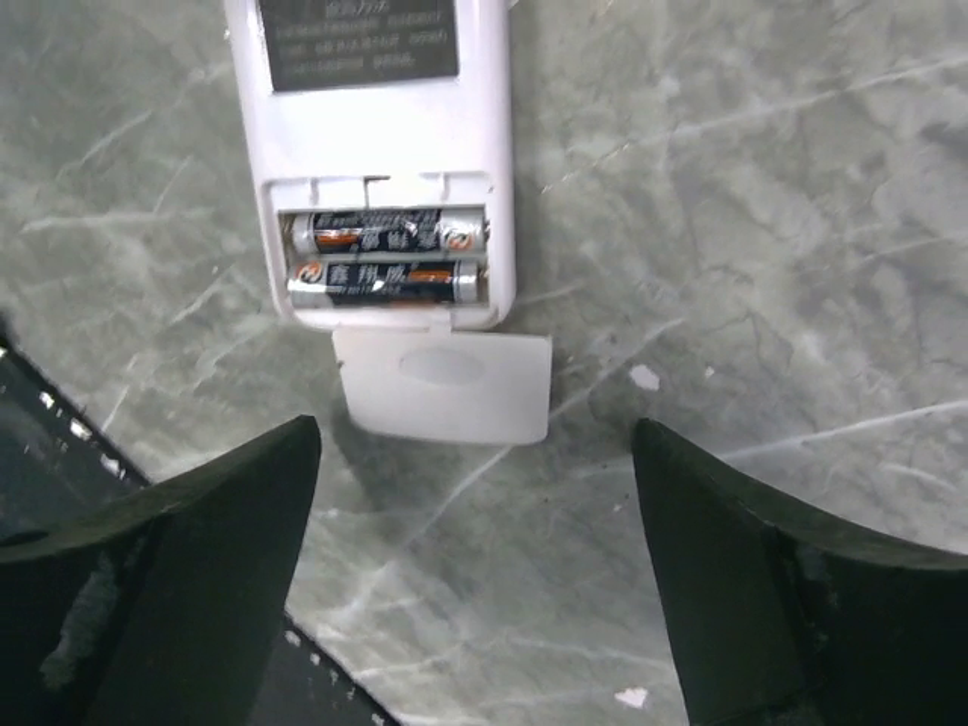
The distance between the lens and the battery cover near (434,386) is 14.2 cm.
